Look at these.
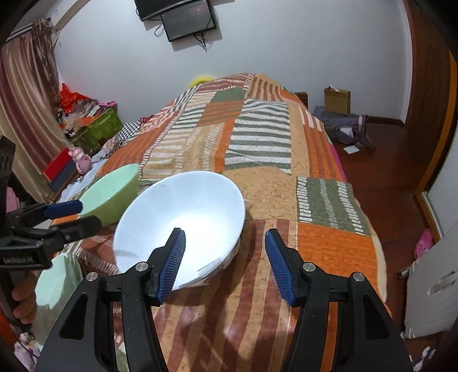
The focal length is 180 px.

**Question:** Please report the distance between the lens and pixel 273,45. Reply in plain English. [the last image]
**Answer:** It's about 99.4 cm away.

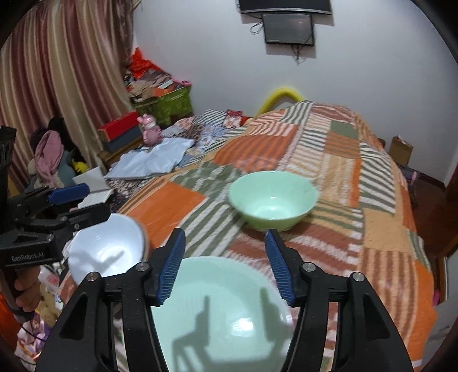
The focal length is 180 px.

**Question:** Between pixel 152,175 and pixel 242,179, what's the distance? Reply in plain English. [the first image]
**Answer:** Roughly 20.8 cm.

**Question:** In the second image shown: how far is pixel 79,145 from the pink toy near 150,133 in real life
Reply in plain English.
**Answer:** My estimate is 85.2 cm.

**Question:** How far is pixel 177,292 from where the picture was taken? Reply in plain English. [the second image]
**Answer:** Around 19.4 cm.

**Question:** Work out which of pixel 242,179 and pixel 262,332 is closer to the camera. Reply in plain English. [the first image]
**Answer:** Pixel 262,332 is closest.

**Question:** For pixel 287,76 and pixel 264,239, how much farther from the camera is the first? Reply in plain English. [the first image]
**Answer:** Pixel 287,76 is 102.2 cm farther back.

